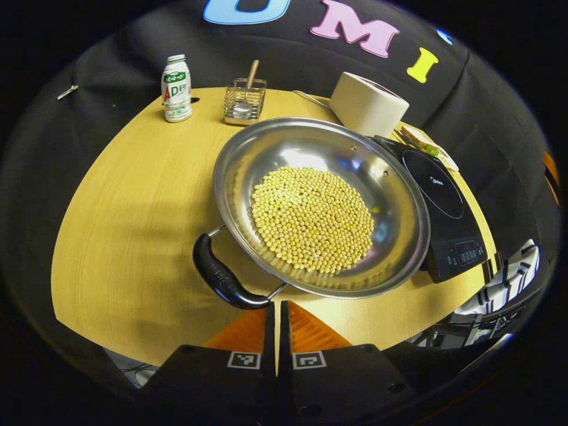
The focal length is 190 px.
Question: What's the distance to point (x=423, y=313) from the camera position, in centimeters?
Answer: 19.9 cm

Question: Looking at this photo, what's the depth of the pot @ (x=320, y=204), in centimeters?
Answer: 25.9 cm

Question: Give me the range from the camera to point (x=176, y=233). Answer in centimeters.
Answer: 20.2 cm

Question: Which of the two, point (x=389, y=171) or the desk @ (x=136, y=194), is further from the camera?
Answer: point (x=389, y=171)

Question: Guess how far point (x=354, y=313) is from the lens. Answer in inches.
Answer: 7.5 in

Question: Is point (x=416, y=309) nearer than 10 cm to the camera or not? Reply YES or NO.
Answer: NO

